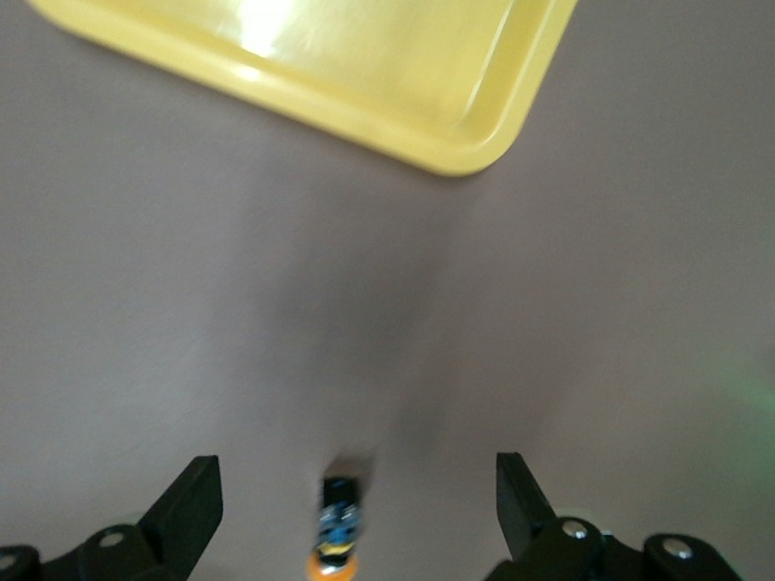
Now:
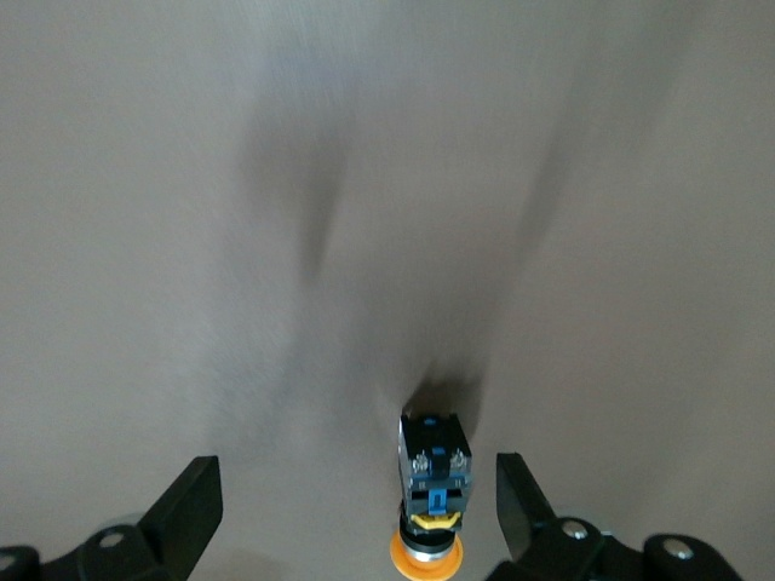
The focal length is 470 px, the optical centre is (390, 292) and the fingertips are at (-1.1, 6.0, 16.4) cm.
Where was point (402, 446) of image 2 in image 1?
[321, 496]
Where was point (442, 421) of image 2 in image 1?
[347, 483]
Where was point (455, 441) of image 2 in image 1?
[354, 498]
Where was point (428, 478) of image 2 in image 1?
[335, 520]
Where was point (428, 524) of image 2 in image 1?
[330, 550]
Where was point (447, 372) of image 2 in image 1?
[352, 453]
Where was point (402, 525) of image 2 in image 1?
[315, 550]
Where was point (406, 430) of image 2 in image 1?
[325, 486]
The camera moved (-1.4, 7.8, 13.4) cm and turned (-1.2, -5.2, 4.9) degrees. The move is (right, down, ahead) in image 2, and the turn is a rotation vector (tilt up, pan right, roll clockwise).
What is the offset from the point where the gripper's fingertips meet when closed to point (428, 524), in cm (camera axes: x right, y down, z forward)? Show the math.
In image 1: (330, 550)
Lens distortion: small
Without the rotation = (330, 550) rotated by (1.2, 5.2, -4.9) degrees = (395, 538)
Parallax in x = 395 − 428 = -33 px
Pixels from centre = 395 − 390 = 5 px
Depth = (focal length × move right − pixels from centre × move ahead) ÷ parallax = (470 × (-1.4) − 5 × 13.4) ÷ (-33) = (-658 − 67) ÷ (-33) = -725 ÷ (-33) = 22.0 cm
Right of the camera = (x − centre x) × depth ÷ focal length = (428 − 390) × 22.0 ÷ 470 = 1.8 cm
Down from the camera = (y − centre y) × depth ÷ focal length = (524 − 292) × 22.0 ÷ 470 = 10.9 cm
From the fingertips = (right, down, depth) − fingertips = (1.8, 10.9, 22.0) − (-1.1, 6.0, 16.4) = (2.9, 4.9, 5.6) cm
Between the fingers? no
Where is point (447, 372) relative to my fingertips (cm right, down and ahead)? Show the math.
In image 1: (352, 453)
Lens distortion: small
Without the rotation = (352, 453) rotated by (1.2, 5.2, -4.9) degrees = (408, 443)
Parallax in y = 443 − 372 = 71 px
Pixels from centre = 443 − 292 = 151 px
Depth = (focal length × move down − pixels from centre × move ahead) ÷ parallax = (470 × 7.8 − 151 × 13.4) ÷ 71 = (3666 − 2023.4) ÷ 71 = 1642.6 ÷ 71 = 23.1 cm
Right of the camera = (x − centre x) × depth ÷ focal length = (447 − 390) × 23.1 ÷ 470 = 2.8 cm
Down from the camera = (y − centre y) × depth ÷ focal length = (372 − 292) × 23.1 ÷ 470 = 3.9 cm
From the fingertips = (right, down, depth) − fingertips = (2.8, 3.9, 23.1) − (-1.1, 6.0, 16.4) = (3.9, -2.1, 6.7) cm
Between the fingers? no
